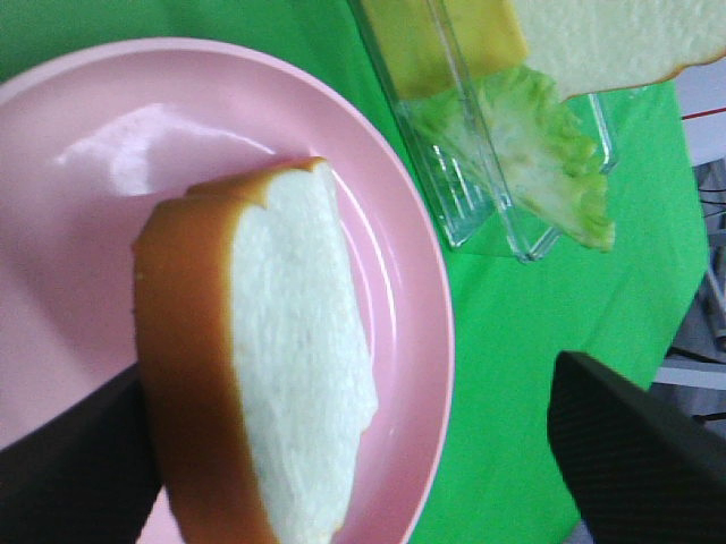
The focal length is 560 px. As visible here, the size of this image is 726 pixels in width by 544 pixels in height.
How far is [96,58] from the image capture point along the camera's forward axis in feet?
0.495

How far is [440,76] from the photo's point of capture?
10.03 inches

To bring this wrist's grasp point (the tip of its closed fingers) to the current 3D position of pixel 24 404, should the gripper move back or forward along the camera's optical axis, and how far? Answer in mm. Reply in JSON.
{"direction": "forward", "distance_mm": 37}

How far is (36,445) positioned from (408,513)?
182 millimetres

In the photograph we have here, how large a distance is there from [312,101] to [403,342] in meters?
0.116

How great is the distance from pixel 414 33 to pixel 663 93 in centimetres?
42.2

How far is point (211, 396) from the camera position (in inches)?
3.72

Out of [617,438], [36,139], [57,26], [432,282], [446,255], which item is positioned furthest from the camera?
[446,255]

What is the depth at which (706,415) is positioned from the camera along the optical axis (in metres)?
2.660

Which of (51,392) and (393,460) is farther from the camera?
(393,460)

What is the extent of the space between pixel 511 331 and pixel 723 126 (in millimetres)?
1595

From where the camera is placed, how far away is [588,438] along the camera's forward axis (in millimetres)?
104

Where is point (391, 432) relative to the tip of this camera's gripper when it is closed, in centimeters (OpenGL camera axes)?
(1.4, -5.1, -12.9)

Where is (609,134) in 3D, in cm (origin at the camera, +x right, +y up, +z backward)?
(15.4, 7.0, -34.9)

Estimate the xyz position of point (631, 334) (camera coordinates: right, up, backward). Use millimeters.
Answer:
(228, -74, -476)

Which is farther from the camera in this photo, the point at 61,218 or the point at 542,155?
the point at 542,155

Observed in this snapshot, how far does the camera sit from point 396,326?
0.256 m

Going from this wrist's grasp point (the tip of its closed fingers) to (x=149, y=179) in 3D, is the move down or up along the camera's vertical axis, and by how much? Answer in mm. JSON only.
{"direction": "up", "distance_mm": 54}

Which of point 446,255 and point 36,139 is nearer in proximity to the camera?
point 36,139

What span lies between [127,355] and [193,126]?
0.257 feet

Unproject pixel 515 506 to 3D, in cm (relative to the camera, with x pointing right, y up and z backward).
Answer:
(9.3, -15.6, -33.9)

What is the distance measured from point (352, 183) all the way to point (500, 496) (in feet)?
0.701

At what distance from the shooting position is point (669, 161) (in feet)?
1.858

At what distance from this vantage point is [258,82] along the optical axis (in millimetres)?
194

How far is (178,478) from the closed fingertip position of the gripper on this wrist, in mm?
40

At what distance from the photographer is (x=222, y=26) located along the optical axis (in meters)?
0.217

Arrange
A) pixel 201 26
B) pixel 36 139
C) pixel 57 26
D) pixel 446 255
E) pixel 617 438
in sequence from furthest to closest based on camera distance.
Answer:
pixel 446 255
pixel 201 26
pixel 57 26
pixel 36 139
pixel 617 438
